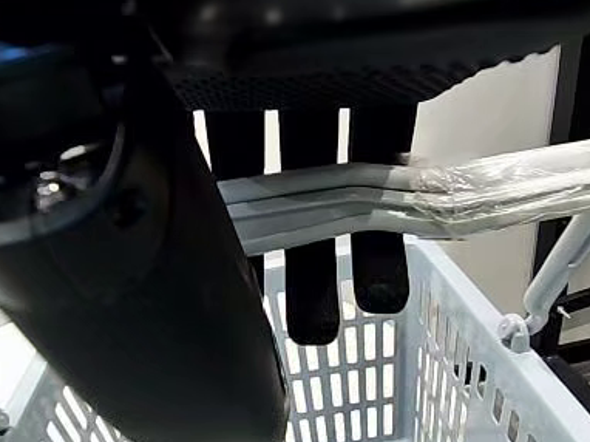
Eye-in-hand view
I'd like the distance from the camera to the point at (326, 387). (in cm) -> 38.4 cm
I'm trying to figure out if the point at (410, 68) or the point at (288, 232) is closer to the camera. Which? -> The point at (410, 68)
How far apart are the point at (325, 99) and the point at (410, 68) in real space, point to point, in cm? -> 1.8 cm
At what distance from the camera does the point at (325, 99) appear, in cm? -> 7.8 cm
